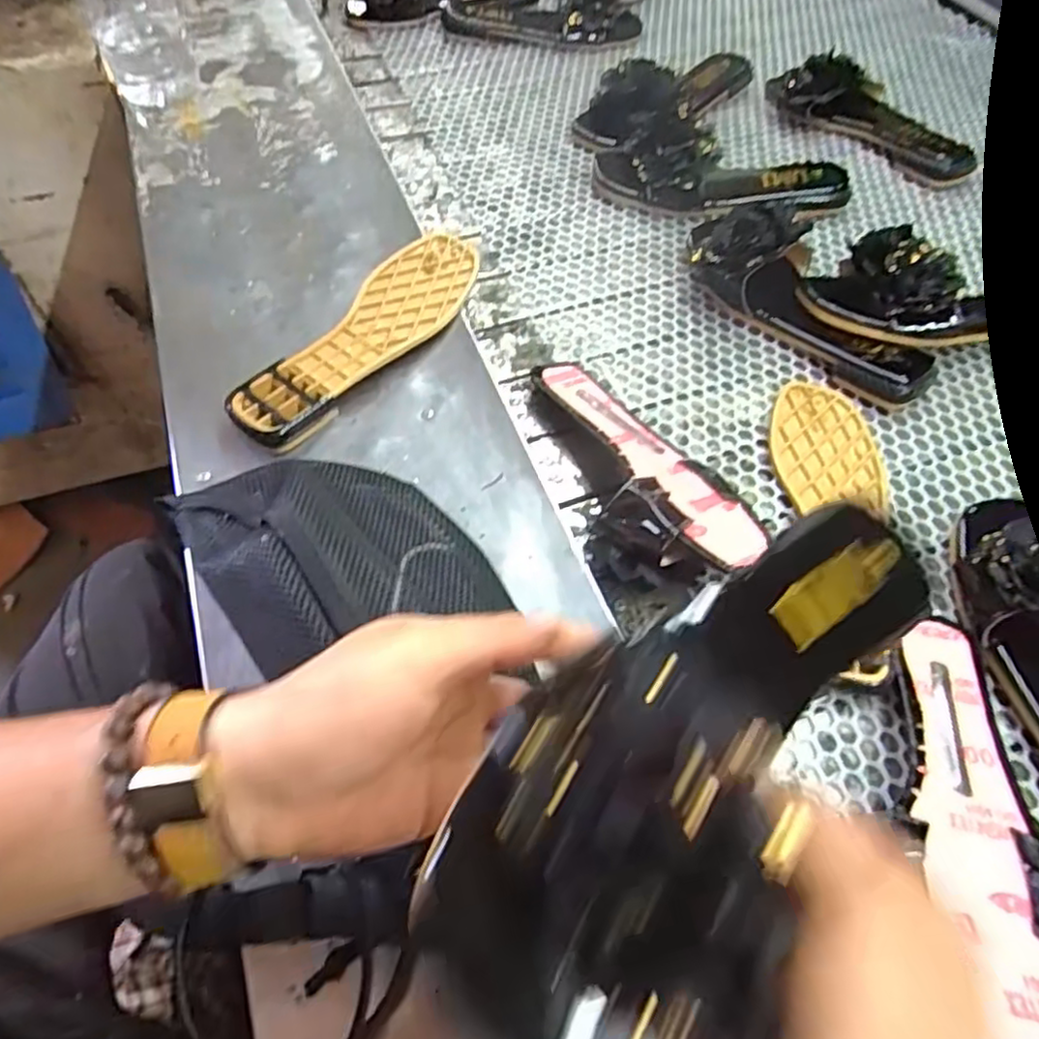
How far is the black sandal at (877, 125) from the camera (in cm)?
74.8
